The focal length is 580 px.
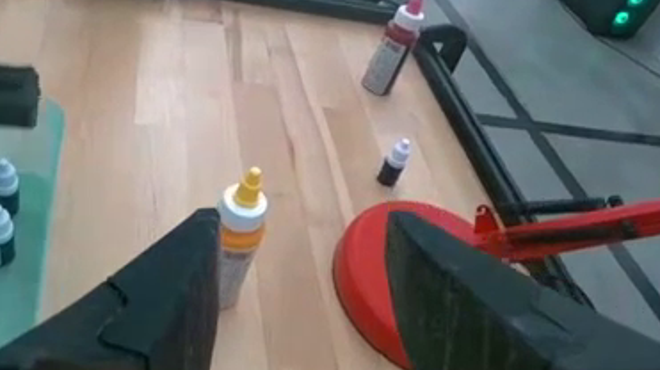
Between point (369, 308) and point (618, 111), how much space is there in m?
2.943

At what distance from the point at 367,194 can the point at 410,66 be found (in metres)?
0.253

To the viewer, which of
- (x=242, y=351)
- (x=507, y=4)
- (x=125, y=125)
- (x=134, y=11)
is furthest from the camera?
(x=507, y=4)

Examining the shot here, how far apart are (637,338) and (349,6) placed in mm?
733

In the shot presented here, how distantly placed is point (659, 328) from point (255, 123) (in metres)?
1.807

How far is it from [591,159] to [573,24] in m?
1.470

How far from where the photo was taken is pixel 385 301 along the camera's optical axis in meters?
0.420

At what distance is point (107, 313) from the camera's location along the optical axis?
64 millimetres

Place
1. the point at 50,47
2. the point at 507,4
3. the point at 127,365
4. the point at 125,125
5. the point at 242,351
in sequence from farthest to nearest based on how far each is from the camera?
the point at 507,4 > the point at 50,47 > the point at 125,125 > the point at 242,351 > the point at 127,365

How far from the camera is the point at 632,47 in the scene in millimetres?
3672

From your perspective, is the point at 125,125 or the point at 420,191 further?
the point at 420,191

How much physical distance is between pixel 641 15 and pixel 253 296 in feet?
13.032

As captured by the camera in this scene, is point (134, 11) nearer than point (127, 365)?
No

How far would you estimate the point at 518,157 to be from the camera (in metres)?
2.401

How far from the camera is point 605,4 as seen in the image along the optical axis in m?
3.687

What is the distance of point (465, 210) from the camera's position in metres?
0.560

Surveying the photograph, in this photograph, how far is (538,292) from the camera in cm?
7.6

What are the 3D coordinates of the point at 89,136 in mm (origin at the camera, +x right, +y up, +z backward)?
(-203, 41, -465)

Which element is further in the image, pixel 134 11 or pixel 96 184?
pixel 134 11

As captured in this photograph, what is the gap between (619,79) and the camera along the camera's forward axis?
3291mm

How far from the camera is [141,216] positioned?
427 mm

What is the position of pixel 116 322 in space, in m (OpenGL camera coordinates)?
(-0.024, -0.015, -0.063)

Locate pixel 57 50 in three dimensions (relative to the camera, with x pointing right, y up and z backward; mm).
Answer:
(-266, 131, -526)
